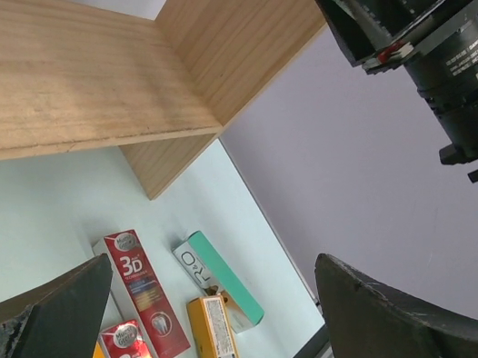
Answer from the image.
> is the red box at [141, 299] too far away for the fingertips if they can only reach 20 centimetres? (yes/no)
yes
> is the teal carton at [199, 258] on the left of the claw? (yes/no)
yes
